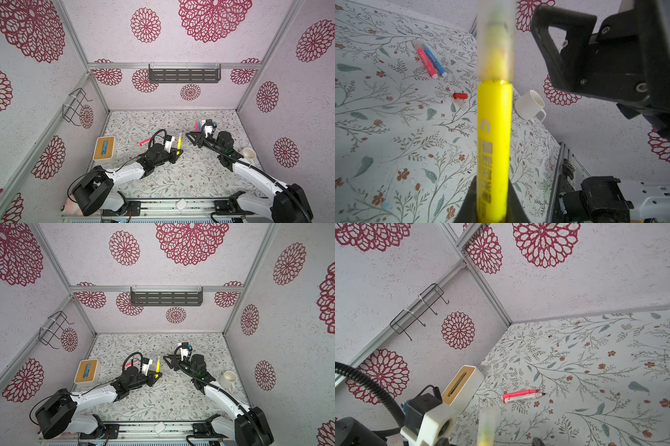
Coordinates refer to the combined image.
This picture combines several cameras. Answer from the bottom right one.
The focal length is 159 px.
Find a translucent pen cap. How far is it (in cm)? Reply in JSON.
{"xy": [487, 424], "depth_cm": 13.7}
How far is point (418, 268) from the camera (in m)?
0.659
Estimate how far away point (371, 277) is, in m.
0.581
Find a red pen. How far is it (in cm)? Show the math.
Pixel: (515, 395)
Opposite edges: (502, 397), (537, 389)
Span in pixels = √((537 − 502)² + (397 − 389)²) = 36 px
Actual span ≈ 11.1 cm
Distance from the camera = focal length × actual span / span in pixels = 159 × 11.1 / 36 = 49.0 cm
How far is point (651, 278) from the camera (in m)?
0.387
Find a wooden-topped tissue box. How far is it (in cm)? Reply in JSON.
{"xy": [461, 385], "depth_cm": 61.9}
